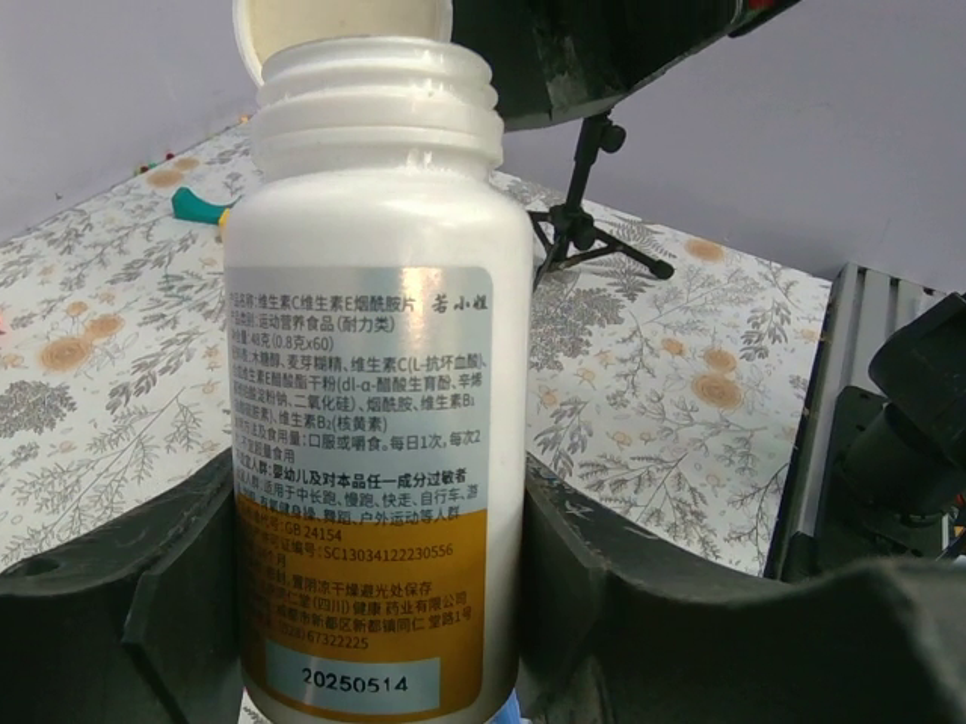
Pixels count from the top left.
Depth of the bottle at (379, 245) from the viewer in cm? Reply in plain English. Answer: Approximately 8.3 cm.
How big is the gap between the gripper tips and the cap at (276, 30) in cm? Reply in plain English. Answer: It's 8.8 cm.
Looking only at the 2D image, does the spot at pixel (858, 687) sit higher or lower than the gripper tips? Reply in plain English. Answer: The spot at pixel (858, 687) is lower in the 2D image.
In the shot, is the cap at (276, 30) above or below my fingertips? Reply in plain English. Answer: The cap at (276, 30) appears above the fingertips in the shot.
